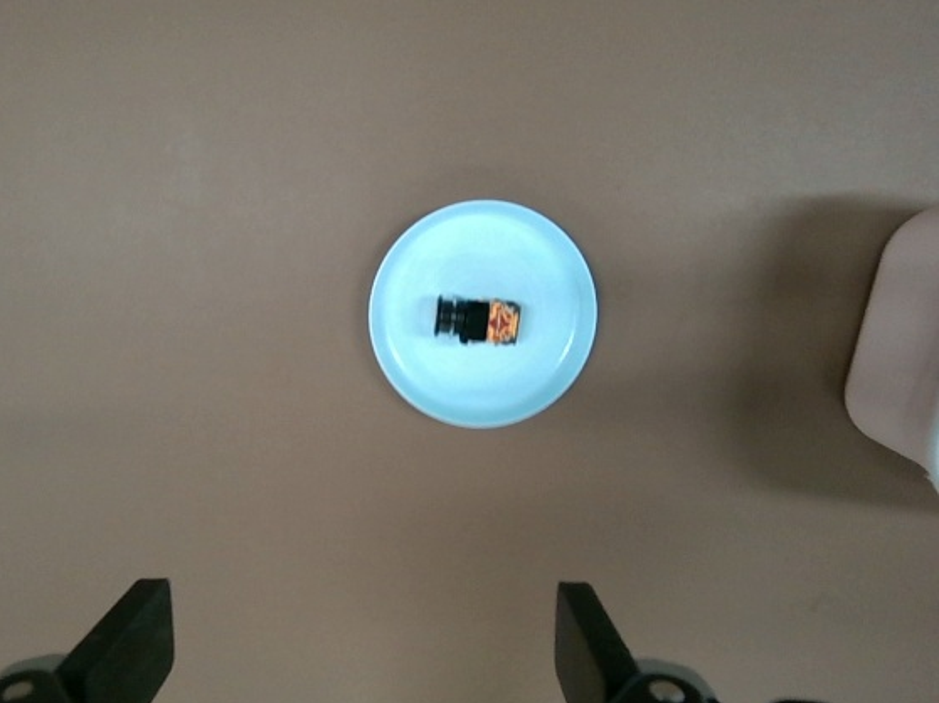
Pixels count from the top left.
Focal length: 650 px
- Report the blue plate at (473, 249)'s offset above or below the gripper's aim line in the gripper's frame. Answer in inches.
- Go 5 in up.
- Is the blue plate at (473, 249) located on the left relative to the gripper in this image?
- No.
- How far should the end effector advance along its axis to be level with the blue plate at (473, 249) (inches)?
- Looks like 15 in.
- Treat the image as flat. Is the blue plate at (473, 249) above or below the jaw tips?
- In the image, the blue plate at (473, 249) is above the jaw tips.
